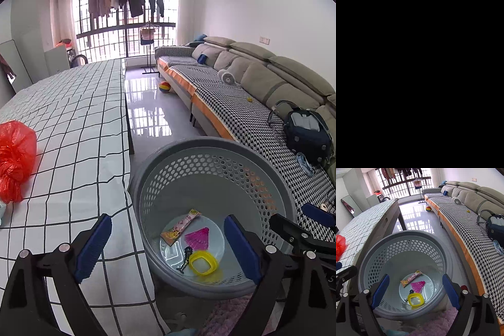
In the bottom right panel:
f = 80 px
I'm checking: the long pink snack wrapper located at [411, 278] further than 300 mm from the camera? Format: JSON
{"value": true}

So how far away from us is the yellow square plastic lid located at [416, 299] in this picture (mm)? Format: JSON
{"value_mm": 331}

How far into the scene is point [377, 253], counting from the camera (mm)? Format: JSON
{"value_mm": 259}

Give me the depth of point [479, 287]. Report lengths in mm. Format: JSON
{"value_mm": 391}

What's the camera's distance to point [433, 225] (mm)? Format: JSON
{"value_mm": 1542}

From this vantage point, how far off is point [354, 248] (mm)? Format: JSON
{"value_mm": 229}

